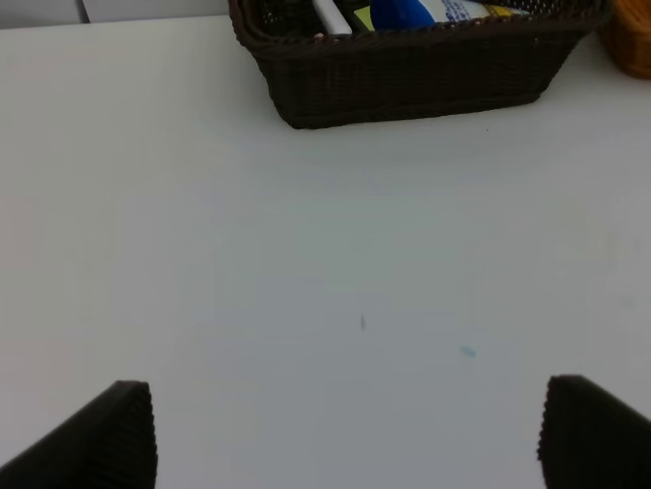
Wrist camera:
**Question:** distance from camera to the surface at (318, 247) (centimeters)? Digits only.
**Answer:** 47.2

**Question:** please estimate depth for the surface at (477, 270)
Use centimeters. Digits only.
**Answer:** 46.1

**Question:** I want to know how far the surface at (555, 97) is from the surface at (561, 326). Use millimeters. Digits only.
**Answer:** 245

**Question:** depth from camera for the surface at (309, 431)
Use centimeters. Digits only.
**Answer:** 38.7

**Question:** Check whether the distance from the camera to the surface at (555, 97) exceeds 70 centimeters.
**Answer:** No

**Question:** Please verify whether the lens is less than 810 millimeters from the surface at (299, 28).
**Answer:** Yes

